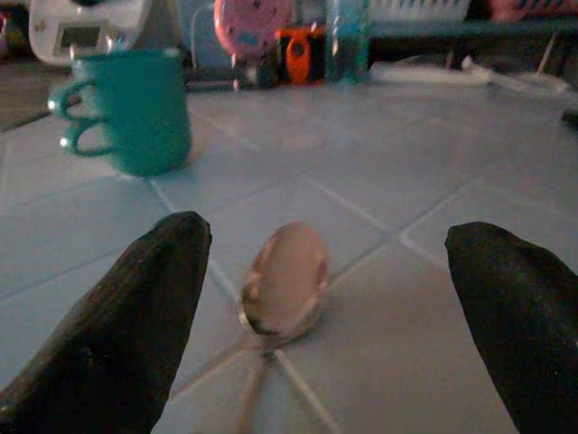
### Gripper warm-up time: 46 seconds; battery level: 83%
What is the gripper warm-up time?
46 seconds

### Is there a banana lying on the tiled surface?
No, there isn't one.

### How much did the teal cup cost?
The photo can't show its price.

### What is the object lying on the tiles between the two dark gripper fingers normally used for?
It is a spoon, normally used for eating, stirring or scooping food.

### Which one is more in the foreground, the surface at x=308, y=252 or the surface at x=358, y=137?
surface at x=308, y=252

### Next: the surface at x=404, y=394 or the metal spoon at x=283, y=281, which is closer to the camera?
surface at x=404, y=394

